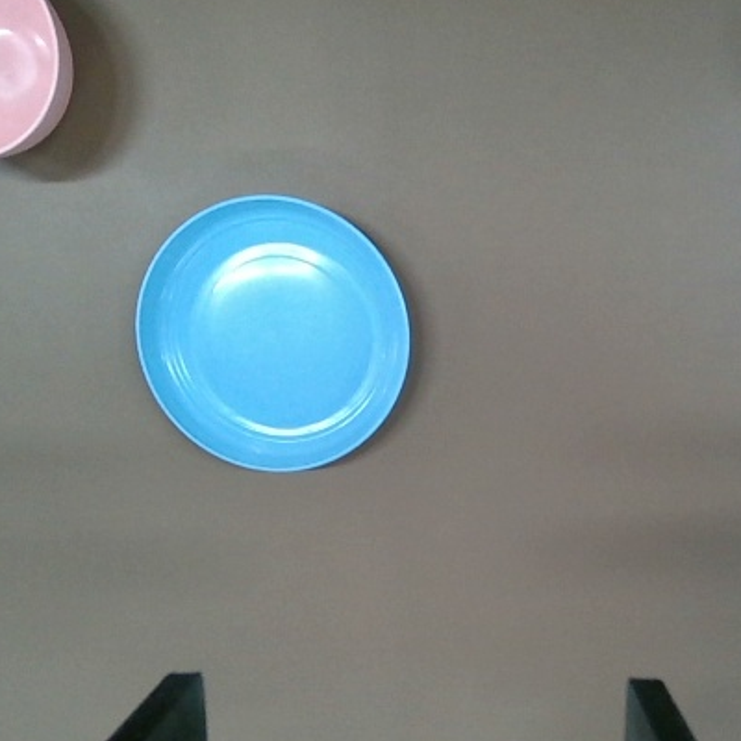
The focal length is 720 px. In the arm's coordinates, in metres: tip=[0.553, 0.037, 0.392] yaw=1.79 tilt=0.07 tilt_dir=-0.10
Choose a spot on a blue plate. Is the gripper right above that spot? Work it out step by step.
Blue plate: pixel (273, 334)
Where the gripper would land: (461, 418)
Gap right in the image ≈ -0.141 m
Gap up in the image ≈ 0.066 m
Image right, in the arm's axes = (cos(yaw), sin(yaw)) = (cos(1.79), sin(1.79)) = (-0.217, 0.976)
Image up, in the arm's axes = (-sin(yaw), cos(yaw)) = (-0.976, -0.217)
Move = gap right × image right + gap up × image up = -0.141 × (-0.217, 0.976) + 0.066 × (-0.976, -0.217) = (-0.034, -0.152) m
New position = tip + move = (0.553, 0.037) + (-0.034, -0.152) = (0.519, -0.115) m
Distance to move = √((-0.034)² + (-0.152)²) = 0.156 m
Lined up (within 0.02 m)? 0.156 ≥ 0.02, so no
